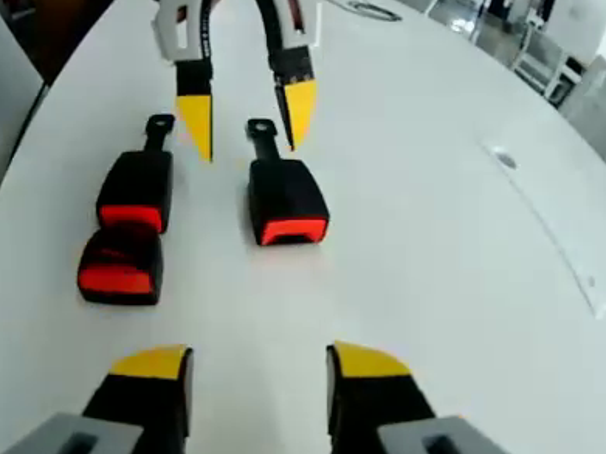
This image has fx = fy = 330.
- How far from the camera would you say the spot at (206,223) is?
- 231 millimeters
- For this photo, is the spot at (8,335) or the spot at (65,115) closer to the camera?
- The spot at (8,335)
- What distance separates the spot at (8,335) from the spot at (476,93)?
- 758 millimeters
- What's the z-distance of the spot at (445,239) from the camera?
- 272 millimeters
